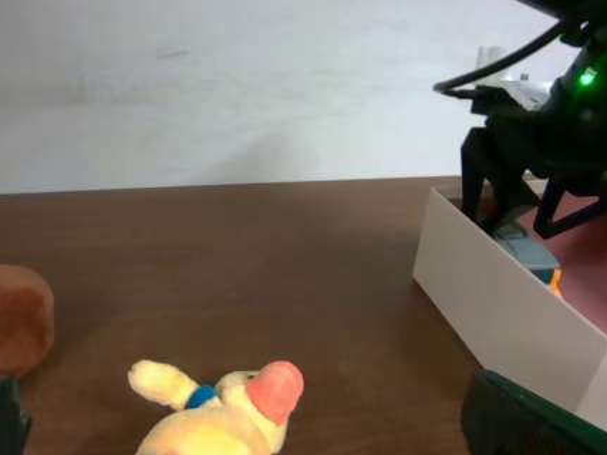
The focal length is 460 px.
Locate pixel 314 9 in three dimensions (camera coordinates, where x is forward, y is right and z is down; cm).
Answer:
(52.7, 1.1, -24.6)

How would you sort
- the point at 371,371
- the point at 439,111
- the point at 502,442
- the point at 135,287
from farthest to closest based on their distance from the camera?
1. the point at 439,111
2. the point at 135,287
3. the point at 371,371
4. the point at 502,442

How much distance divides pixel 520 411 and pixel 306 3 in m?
0.52

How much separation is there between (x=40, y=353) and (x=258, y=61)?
1.285ft

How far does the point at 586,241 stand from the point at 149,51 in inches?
19.17

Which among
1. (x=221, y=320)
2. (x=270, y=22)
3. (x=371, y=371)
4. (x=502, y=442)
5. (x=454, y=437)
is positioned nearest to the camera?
(x=502, y=442)

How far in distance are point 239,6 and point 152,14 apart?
9.6 centimetres

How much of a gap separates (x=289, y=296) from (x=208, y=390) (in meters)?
0.17

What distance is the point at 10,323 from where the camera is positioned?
0.916ft

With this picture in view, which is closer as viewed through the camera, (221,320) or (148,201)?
(221,320)

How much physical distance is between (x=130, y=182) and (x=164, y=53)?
166 mm

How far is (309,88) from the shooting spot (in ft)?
1.86

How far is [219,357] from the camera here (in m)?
0.33

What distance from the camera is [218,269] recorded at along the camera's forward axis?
1.422ft

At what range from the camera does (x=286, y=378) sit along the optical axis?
0.25m

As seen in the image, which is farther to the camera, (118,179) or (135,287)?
(118,179)

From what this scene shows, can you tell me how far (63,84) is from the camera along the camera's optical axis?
1.646 feet

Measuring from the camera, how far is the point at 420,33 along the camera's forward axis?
1.858 ft

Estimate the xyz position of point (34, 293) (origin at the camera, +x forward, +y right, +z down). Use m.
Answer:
(0.290, -0.180, 0.044)

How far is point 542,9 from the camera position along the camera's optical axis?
304 millimetres

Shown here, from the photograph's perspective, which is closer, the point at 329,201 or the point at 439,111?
the point at 329,201

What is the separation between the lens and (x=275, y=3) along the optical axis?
514 mm

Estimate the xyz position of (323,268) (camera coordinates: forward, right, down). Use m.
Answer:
(0.449, 0.018, 0.039)
